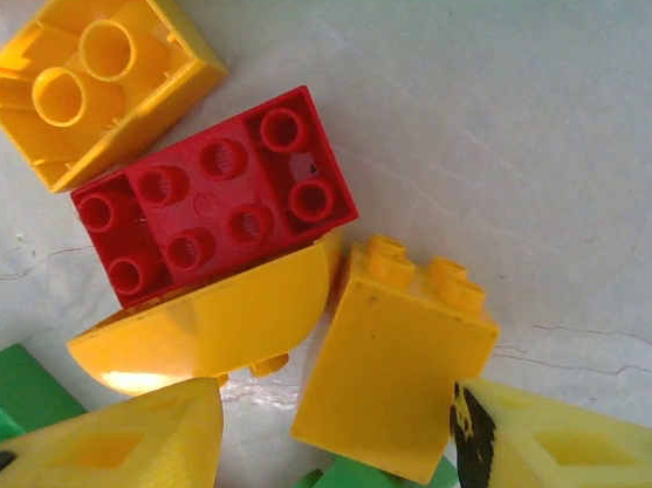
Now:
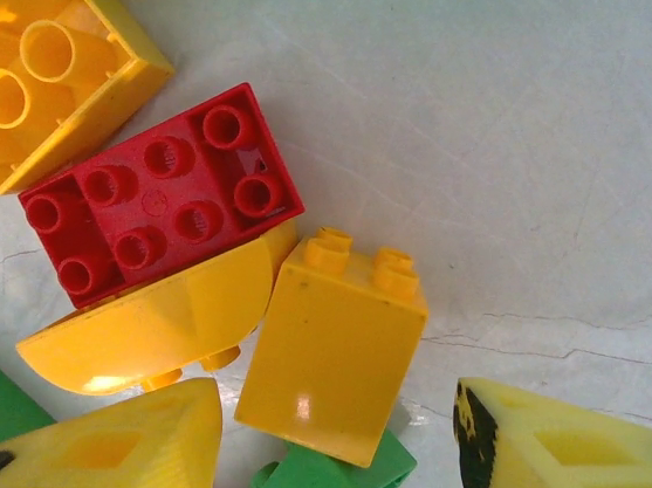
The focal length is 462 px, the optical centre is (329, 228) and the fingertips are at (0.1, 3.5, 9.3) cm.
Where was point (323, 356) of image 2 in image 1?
[384, 371]
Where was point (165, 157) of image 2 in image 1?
[219, 159]
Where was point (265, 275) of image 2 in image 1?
[321, 283]
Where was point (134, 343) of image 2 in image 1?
[183, 346]
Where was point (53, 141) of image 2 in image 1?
[108, 140]
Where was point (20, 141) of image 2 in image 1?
[74, 139]
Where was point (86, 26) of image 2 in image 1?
[145, 26]
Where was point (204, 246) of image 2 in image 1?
[255, 250]
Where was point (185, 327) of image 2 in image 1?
[235, 332]
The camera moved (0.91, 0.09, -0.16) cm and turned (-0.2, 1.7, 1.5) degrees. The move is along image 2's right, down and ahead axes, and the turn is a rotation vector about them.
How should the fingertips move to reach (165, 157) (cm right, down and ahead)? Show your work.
In image 1: (219, 159)
Lens distortion: small
With the camera's turn undone = (219, 159) rotated by (0.2, -1.7, -1.5) degrees = (203, 160)
Parallax in x = 203 - 165 = 38 px
Pixels from centre = 203 - 329 = -126 px
Depth = (focal length · move right - pixels from centre · move ahead) / parallax = (462 · 0.91 - (-126) · (-0.16)) / 38 = (420.42 - 20.16) / 38 = 400.26 / 38 = 10.5 cm
Right of the camera = (x - centre x) · depth / focal length = (165 - 329) · 10.5 / 462 = -3.7 cm
Down from the camera = (y - centre y) · depth / focal length = (157 - 228) · 10.5 / 462 = -1.6 cm
From the fingertips = (right, down, depth) - fingertips = (-3.7, -1.6, 10.5) - (0.1, 3.5, 9.3) = (-3.8, -5.1, 1.2) cm
Is that point where the fingertips would close? no
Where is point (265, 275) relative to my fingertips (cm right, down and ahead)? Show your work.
In image 1: (321, 283)
Lens distortion: small
With the camera's turn undone = (321, 283) rotated by (0.2, -1.7, -1.5) degrees = (309, 282)
Parallax in x = 309 - 265 = 44 px
Pixels from centre = 309 - 329 = -20 px
Depth = (focal length · move right - pixels from centre · move ahead) / parallax = (462 · 0.91 - (-20) · (-0.16)) / 44 = (420.42 - 3.2) / 44 = 417.22 / 44 = 9.5 cm
Right of the camera = (x - centre x) · depth / focal length = (265 - 329) · 9.5 / 462 = -1.3 cm
Down from the camera = (y - centre y) · depth / focal length = (275 - 228) · 9.5 / 462 = 1.0 cm
From the fingertips = (right, down, depth) - fingertips = (-1.3, 1.0, 9.5) - (0.1, 3.5, 9.3) = (-1.4, -2.5, 0.2) cm
Is that point where the fingertips would close? no
